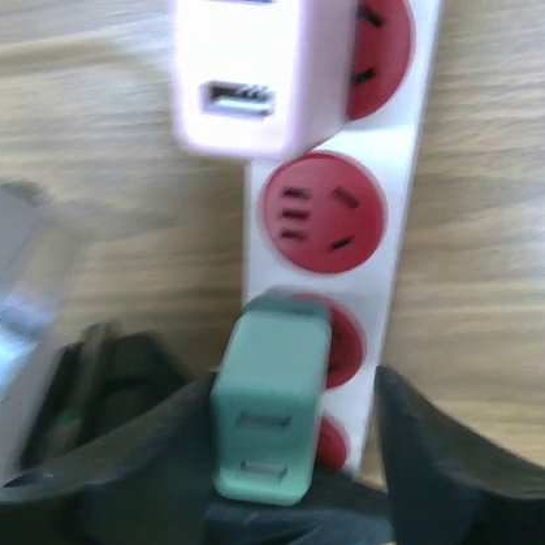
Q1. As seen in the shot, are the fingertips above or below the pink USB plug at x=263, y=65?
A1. below

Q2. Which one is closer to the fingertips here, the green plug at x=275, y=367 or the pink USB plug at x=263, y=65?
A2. the green plug

